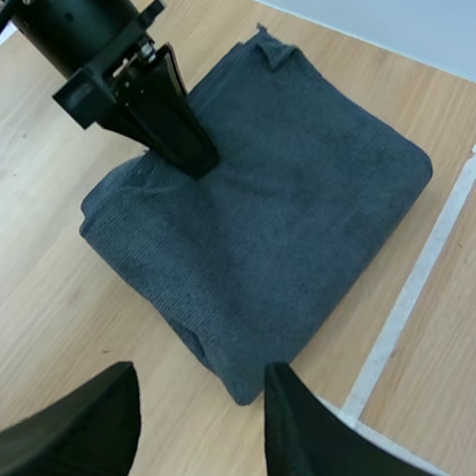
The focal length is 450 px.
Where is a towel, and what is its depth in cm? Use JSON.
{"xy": [246, 253], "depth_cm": 28.9}
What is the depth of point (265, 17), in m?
0.421
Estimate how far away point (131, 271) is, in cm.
27.1
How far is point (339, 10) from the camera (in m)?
0.392
